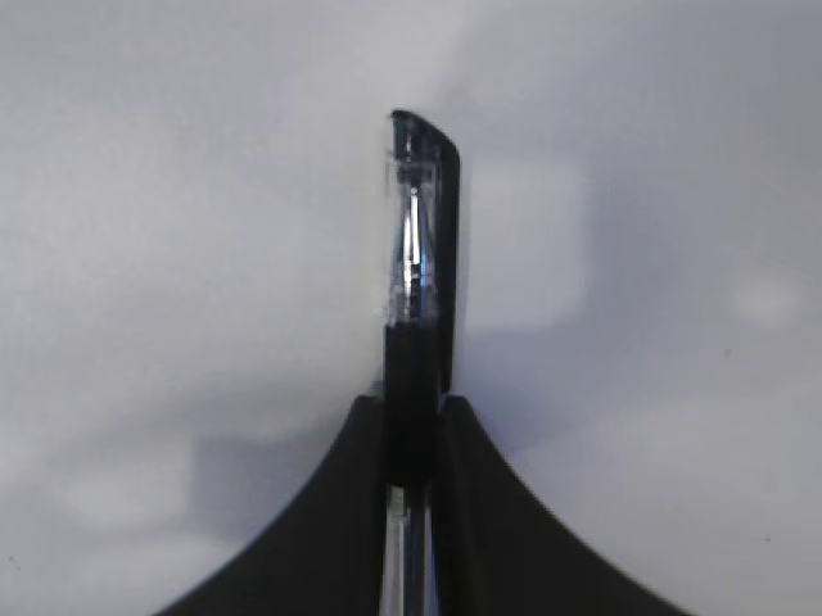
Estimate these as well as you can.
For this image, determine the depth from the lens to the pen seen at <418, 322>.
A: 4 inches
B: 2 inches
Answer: A
